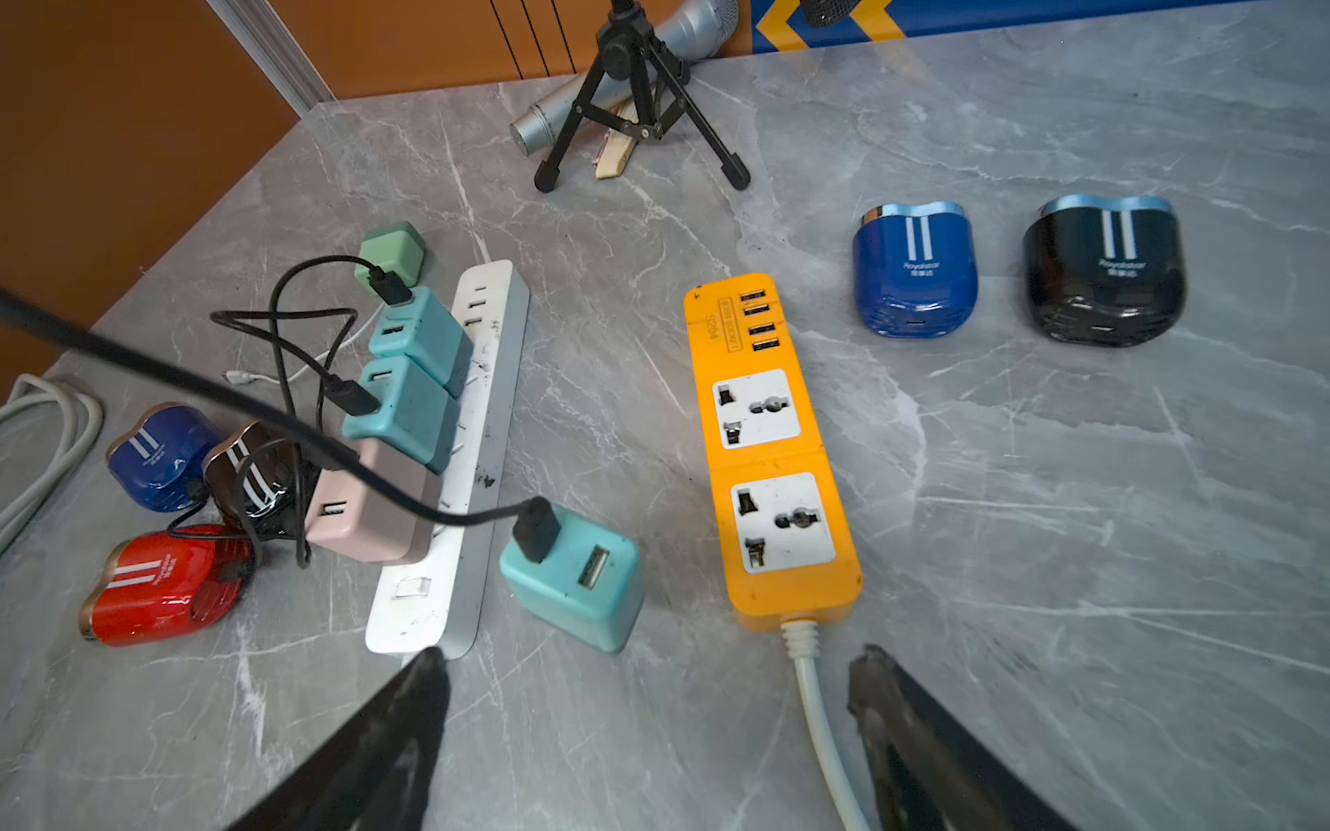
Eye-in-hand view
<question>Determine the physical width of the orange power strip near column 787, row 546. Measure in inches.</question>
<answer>Roughly 1.9 in.</answer>
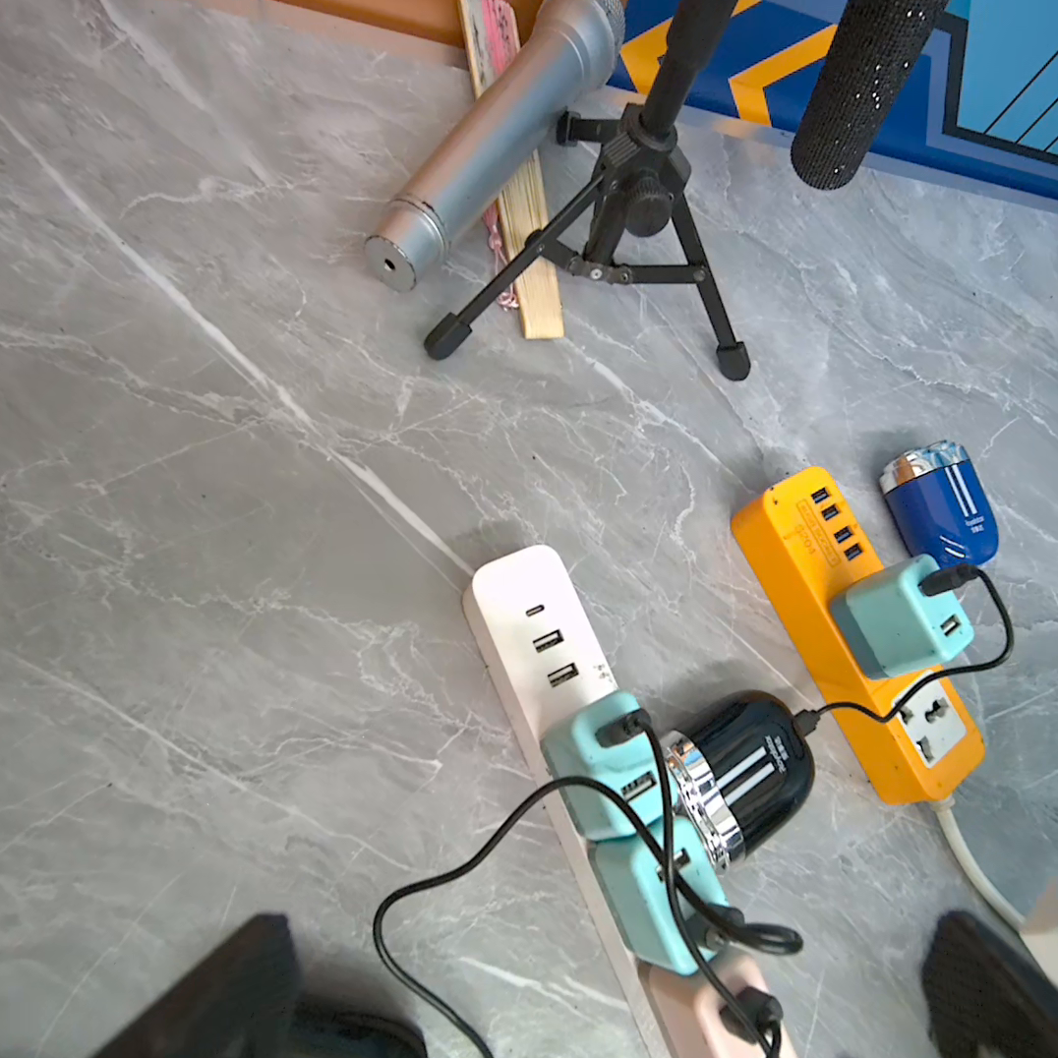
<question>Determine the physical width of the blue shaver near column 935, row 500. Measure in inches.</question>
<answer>Roughly 2.1 in.</answer>
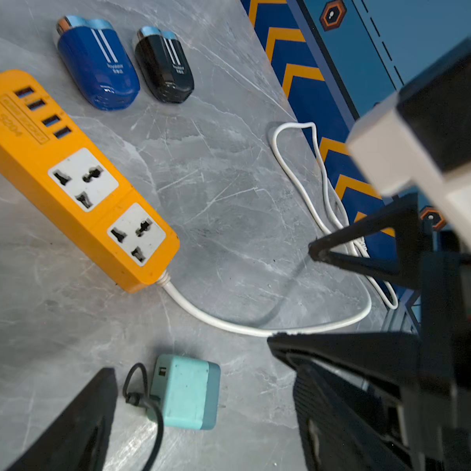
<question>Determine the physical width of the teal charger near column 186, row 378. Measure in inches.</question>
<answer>Roughly 2.0 in.</answer>
